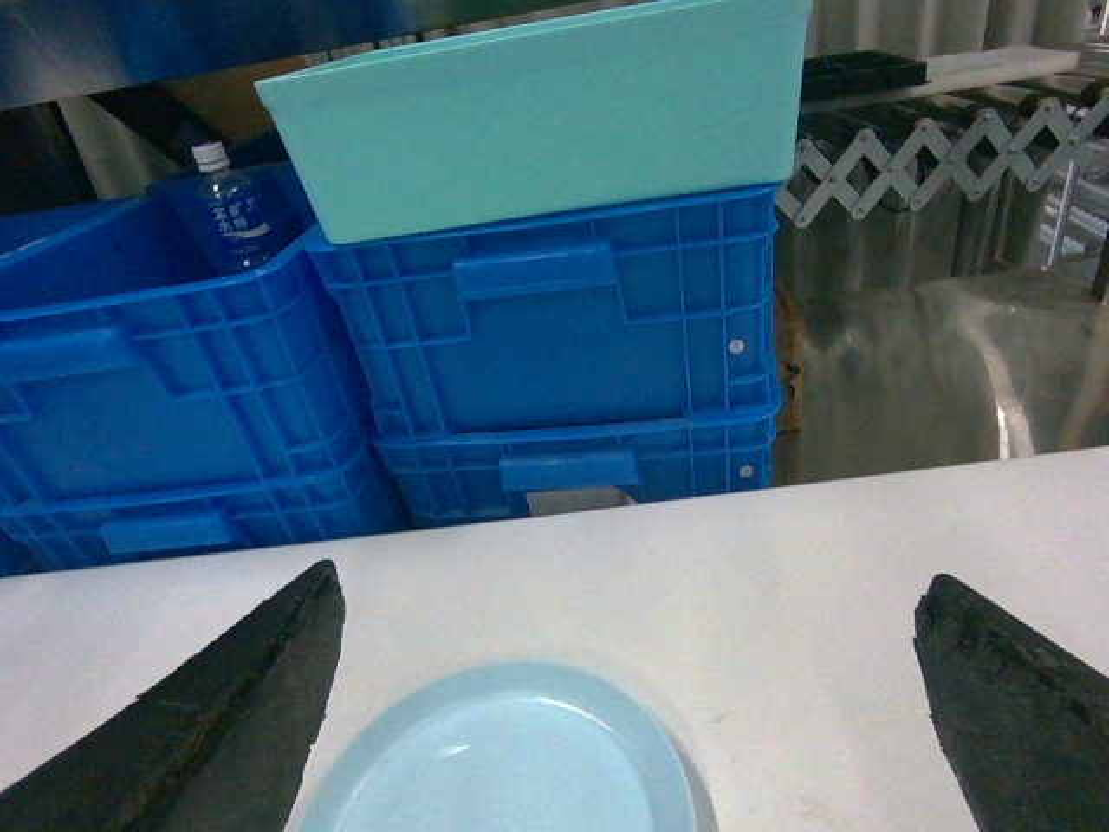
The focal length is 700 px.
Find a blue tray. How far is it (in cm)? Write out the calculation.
Position in the image: (505, 754)
Edges: (349, 747), (673, 747)
Size in pixels = 673 − 349 = 324 px
Real size ≈ 16.9 cm
Distance from the camera = focal length × real size ÷ size in pixels = 700 × 16.9 ÷ 324 = 36.5 cm
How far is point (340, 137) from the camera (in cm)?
41.6
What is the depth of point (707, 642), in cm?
40.2
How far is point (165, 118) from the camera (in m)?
1.234
